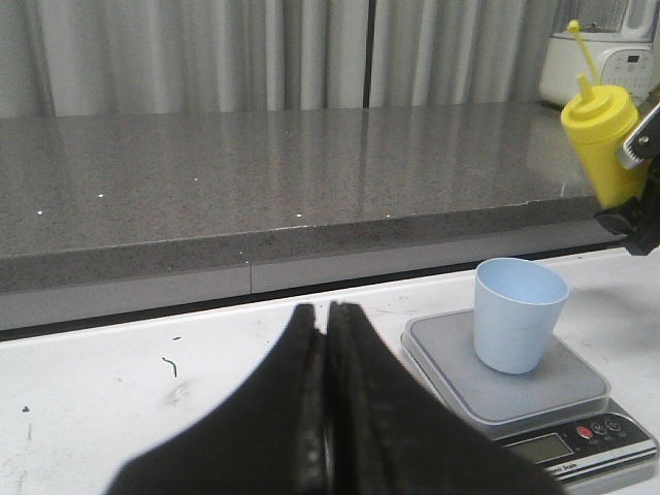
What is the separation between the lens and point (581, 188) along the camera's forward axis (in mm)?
731

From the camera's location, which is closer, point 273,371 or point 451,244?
point 273,371

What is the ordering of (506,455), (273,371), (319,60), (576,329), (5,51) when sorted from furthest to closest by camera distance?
(319,60), (5,51), (576,329), (273,371), (506,455)

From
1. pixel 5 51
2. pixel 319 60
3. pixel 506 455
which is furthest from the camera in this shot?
pixel 319 60

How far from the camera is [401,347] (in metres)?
0.54

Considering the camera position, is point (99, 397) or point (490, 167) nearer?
point (99, 397)

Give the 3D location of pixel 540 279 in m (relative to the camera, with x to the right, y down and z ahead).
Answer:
(0.188, 0.050, 0.455)

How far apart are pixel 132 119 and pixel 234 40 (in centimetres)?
27.1

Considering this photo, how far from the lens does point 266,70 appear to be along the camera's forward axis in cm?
113.8

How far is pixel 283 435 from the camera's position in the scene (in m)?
0.07

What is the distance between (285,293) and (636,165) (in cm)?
39.8

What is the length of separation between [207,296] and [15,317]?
196 millimetres

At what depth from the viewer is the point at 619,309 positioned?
0.62 meters

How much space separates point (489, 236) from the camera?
0.69 meters

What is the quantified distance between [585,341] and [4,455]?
0.56 metres

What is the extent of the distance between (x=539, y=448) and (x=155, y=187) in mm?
544

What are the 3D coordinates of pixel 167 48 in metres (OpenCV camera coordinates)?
(-0.340, -0.365, 1.059)

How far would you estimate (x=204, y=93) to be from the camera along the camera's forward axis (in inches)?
44.81

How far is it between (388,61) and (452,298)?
75.2 cm

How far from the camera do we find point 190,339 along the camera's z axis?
0.54m

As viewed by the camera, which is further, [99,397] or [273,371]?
[99,397]

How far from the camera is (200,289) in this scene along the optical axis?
588mm

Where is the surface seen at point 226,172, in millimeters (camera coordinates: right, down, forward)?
(-156, -77, 754)
